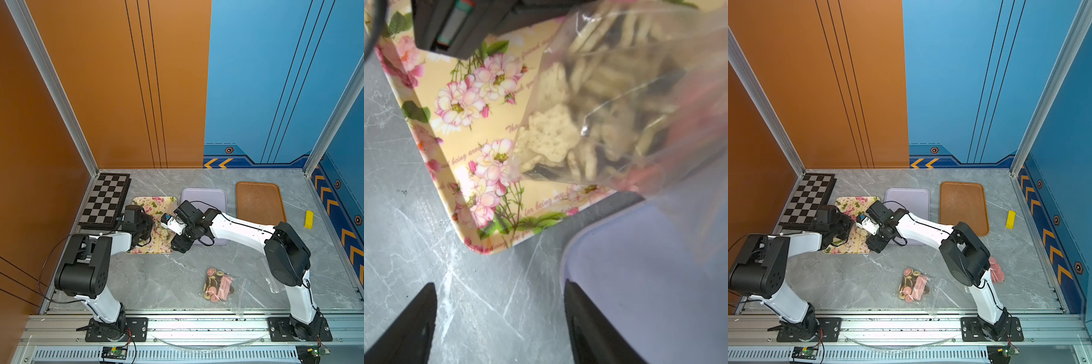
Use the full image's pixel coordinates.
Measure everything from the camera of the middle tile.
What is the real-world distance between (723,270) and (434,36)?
0.215 meters

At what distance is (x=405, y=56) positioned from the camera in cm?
14.6

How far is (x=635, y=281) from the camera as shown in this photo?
15.7 cm

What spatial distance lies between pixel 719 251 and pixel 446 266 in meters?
0.189

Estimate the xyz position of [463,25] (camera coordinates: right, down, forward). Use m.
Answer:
(-0.035, -0.063, 0.080)

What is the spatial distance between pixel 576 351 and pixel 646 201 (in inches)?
4.03

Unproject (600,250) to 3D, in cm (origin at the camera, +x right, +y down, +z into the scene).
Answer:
(3.6, 4.4, 15.5)

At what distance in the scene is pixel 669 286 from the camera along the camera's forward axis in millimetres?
159

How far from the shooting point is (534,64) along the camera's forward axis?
15.3 centimetres

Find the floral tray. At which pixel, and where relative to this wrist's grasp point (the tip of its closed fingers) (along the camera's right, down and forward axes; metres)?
[484, 126], offset (-0.027, -0.089, 0.055)

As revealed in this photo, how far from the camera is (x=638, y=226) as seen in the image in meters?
0.158

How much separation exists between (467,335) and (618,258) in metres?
0.124

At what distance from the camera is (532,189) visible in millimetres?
152

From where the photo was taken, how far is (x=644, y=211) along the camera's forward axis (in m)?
0.159

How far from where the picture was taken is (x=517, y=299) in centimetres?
15.2
